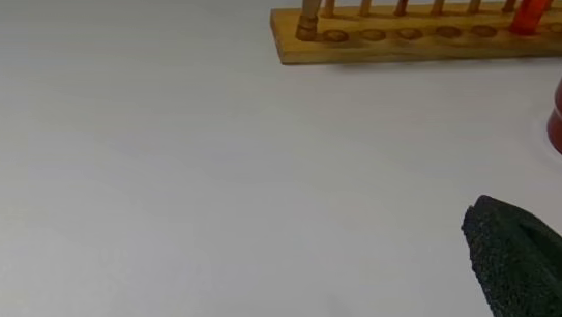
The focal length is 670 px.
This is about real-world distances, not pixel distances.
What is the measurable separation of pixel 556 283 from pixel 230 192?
10.65 inches

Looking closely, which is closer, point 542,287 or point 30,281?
point 542,287

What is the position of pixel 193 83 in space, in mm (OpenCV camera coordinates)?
(-57, -48, 431)

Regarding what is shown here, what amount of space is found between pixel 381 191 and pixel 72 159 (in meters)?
0.169

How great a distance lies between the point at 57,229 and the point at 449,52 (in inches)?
11.40

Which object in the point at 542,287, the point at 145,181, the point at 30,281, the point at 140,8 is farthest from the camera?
the point at 140,8

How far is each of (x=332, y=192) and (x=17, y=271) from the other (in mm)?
169

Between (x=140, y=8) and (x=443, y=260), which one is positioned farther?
(x=140, y=8)

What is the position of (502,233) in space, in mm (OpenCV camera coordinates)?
(34, 12, 111)

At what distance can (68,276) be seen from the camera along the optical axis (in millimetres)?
300

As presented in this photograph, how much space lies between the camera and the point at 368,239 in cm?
34.2

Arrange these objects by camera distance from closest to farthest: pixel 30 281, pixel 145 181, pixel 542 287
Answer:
pixel 542 287 → pixel 30 281 → pixel 145 181

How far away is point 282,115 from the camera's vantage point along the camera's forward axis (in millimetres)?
415

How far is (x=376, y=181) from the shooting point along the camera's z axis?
0.376 m

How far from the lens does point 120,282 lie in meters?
0.302

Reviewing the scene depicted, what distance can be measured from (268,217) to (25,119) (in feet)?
0.527

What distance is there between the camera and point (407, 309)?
12.28 inches

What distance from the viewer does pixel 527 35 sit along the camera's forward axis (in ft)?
1.600

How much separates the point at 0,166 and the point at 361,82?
0.761 feet

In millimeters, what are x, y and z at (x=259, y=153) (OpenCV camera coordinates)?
(-13, -2, 385)

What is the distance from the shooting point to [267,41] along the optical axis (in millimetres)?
478

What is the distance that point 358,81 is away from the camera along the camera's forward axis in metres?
0.451

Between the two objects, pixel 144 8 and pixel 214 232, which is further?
pixel 144 8
